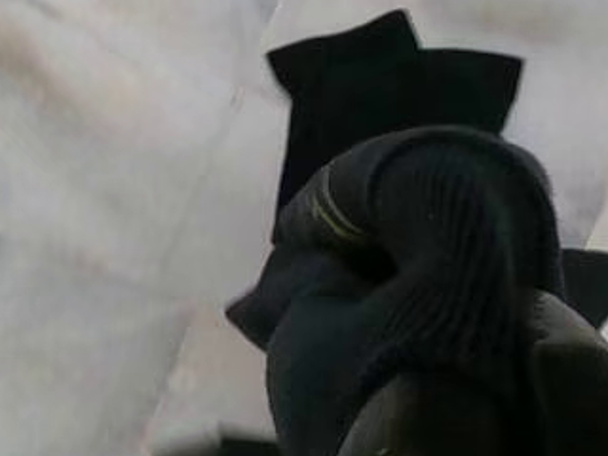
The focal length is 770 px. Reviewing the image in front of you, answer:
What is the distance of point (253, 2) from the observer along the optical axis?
0.654 metres

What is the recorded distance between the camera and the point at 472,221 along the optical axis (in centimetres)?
8.5

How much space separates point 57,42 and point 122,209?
0.153m

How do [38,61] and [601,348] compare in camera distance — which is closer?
[601,348]

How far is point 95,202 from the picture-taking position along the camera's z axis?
641 millimetres

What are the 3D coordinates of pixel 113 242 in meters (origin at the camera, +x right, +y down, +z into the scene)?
(-0.154, 0.012, 0.636)

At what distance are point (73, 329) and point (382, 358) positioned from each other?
1.948ft

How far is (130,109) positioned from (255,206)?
132 mm

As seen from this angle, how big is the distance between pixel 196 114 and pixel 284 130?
0.073 meters

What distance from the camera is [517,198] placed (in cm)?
9.3

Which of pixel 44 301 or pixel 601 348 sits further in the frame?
pixel 44 301

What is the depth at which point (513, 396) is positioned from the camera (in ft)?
0.217

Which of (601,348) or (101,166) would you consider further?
(101,166)

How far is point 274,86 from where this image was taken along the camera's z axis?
2.113 feet

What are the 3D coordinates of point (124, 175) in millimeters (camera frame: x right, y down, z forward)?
(-146, -43, 642)

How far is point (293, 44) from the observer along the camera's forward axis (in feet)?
2.117

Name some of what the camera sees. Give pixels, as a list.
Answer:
- bunched black garment (392, 133)

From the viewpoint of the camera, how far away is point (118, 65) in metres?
0.654
